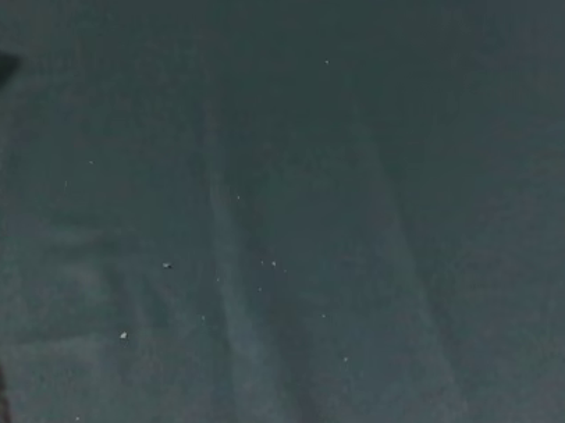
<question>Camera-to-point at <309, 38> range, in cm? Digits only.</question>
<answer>56.1</answer>
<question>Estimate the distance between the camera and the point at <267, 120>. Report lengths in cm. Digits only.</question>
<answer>51.1</answer>
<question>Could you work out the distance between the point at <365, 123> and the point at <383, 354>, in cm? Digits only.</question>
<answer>15.8</answer>
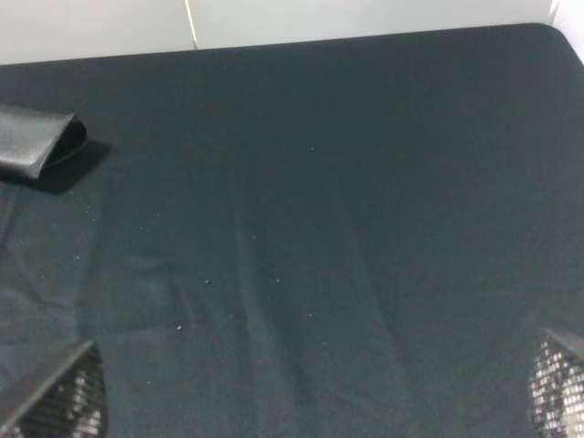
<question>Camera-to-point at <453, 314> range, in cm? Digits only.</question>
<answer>40.9</answer>
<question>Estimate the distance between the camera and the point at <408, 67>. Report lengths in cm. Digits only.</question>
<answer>63.3</answer>
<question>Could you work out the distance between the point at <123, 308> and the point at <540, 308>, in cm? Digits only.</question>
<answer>31.3</answer>
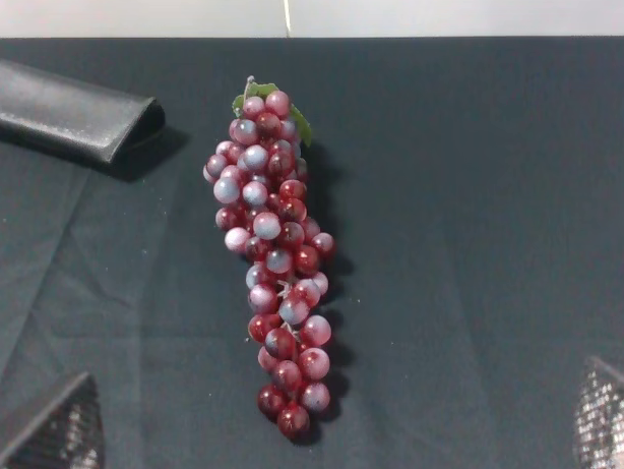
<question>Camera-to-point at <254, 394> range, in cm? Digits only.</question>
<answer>39.1</answer>
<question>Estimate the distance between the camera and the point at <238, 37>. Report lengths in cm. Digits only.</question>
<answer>70.2</answer>
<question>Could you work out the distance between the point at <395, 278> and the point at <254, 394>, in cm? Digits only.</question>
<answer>13.5</answer>
